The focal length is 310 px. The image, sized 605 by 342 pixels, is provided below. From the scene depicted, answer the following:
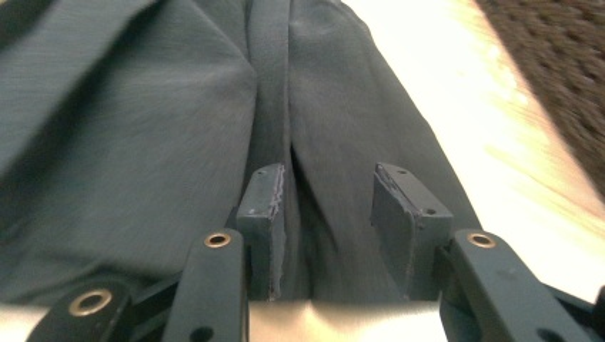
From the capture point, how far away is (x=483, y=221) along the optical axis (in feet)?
0.57

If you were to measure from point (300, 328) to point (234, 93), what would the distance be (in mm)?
144

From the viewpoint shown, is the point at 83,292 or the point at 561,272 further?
the point at 561,272

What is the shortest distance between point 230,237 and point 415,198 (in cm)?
4.8

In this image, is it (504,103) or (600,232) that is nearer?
(600,232)

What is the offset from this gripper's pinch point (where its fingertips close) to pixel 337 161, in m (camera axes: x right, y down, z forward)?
(0.012, -0.012, 0.075)

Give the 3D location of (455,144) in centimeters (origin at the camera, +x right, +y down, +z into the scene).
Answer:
(10.0, -1.7, 20.0)

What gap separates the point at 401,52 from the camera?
0.791ft

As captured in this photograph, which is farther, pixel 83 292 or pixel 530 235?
pixel 530 235

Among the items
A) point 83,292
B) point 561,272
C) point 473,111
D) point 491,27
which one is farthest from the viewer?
point 491,27

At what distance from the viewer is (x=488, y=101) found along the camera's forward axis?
0.708 feet

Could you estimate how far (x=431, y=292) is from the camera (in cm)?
7.7

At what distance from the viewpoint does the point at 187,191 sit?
17.1 cm

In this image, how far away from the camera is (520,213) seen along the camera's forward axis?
17.7cm

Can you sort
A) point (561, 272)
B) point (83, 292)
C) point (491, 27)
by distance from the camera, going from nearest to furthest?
point (83, 292)
point (561, 272)
point (491, 27)

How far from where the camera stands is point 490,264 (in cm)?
6.1

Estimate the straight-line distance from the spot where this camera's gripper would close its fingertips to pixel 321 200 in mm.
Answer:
62

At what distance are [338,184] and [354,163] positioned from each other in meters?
0.02

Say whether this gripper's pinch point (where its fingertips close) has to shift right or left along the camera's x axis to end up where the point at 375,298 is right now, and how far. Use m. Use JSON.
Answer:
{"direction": "right", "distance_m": 0.027}

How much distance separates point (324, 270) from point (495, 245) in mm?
104

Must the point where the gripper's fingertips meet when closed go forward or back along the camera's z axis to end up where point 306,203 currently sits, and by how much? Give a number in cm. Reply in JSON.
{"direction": "forward", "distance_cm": 6.3}

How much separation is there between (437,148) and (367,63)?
7.9 centimetres

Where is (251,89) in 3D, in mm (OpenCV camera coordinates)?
(-33, -54, 206)

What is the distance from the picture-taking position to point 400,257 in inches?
3.22

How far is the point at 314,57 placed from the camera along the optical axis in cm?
22.2

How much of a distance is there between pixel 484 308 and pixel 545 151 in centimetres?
19.2

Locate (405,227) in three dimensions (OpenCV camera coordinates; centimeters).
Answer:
(2.6, 1.4, 7.8)
